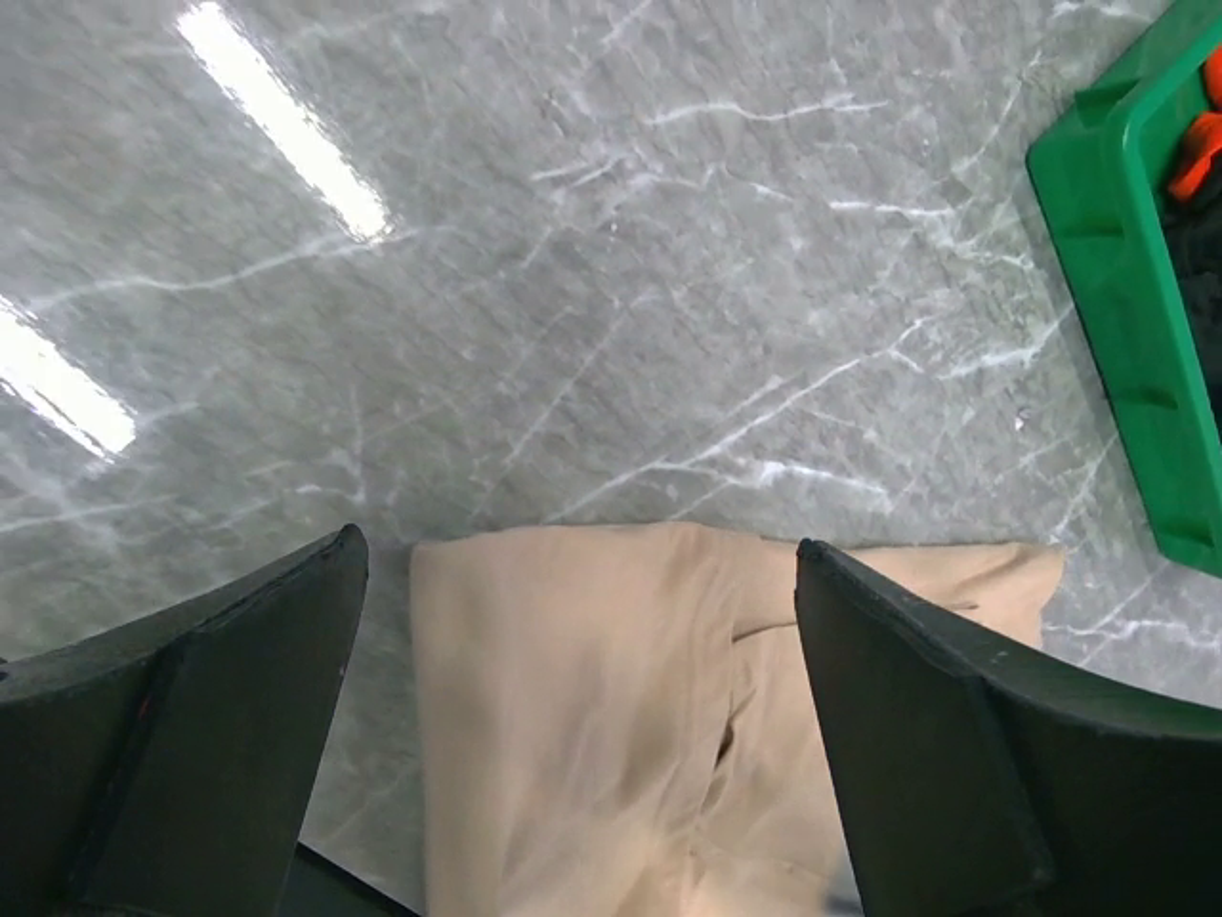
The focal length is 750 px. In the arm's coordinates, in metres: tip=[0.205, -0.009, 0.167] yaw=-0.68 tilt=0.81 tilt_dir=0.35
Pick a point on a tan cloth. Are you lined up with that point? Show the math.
Tan cloth: at (625, 765)
Going straight down, the gripper lands at: (400, 430)
Gap right in the image ≈ 0.089 m
Gap up in the image ≈ -0.159 m
Image right, in the arm's axes = (cos(yaw), sin(yaw)) = (cos(-0.68), sin(-0.68)) = (0.778, -0.629)
Image up, in the arm's axes = (-sin(yaw), cos(yaw)) = (0.629, 0.778)
Move = gap right × image right + gap up × image up = 0.089 × (0.778, -0.629) + (-0.159) × (0.629, 0.778) = (-0.031, -0.180) m
Target = tip + move = (0.205, -0.009) + (-0.031, -0.180) = (0.174, -0.189) m
Length of the move = √((-0.031)² + (-0.180)²) = 0.183 m
Lined up (within 0.02 m)? 0.183 ≥ 0.02, so no
